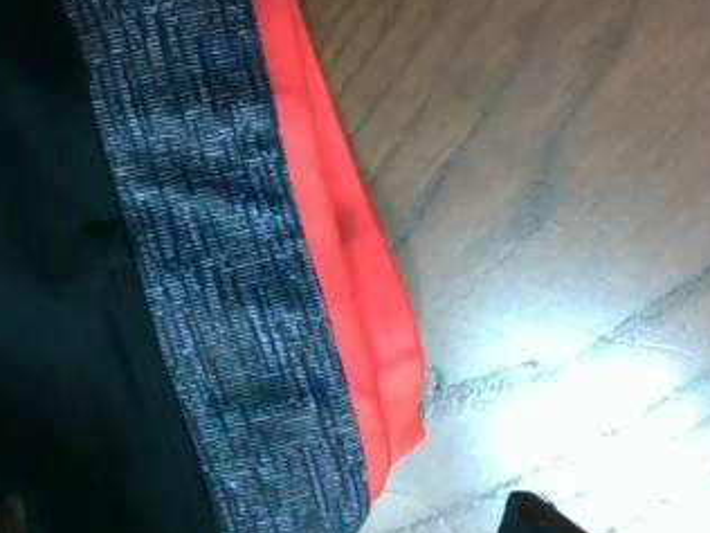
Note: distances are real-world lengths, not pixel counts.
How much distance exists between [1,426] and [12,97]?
0.292ft

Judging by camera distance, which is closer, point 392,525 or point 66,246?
point 66,246

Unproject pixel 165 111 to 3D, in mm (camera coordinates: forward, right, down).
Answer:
(169, -45, -37)

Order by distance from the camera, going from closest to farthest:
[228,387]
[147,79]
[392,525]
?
[147,79], [228,387], [392,525]

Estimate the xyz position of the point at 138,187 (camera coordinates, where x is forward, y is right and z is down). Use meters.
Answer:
(0.174, -0.053, -0.019)

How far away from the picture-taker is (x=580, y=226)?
184mm

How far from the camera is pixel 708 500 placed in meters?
0.21

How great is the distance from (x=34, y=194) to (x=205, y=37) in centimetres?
5.8

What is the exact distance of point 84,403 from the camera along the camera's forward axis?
0.623 feet

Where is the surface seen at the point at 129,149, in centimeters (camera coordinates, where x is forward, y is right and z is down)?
(17.1, -5.5, -2.8)

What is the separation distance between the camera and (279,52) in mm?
167

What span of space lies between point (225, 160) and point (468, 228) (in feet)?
0.20

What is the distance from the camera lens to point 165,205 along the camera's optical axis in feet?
0.57

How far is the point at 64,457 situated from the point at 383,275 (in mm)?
101

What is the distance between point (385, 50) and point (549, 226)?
0.190ft

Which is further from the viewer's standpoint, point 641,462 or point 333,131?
point 641,462

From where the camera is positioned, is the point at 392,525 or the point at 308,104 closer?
the point at 308,104

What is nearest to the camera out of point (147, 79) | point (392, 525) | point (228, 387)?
point (147, 79)

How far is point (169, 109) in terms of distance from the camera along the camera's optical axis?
0.553ft

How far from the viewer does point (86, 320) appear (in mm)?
182

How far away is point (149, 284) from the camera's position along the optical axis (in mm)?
180

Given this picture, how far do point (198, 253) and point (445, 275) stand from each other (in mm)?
62

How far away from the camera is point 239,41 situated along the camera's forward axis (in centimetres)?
16.6
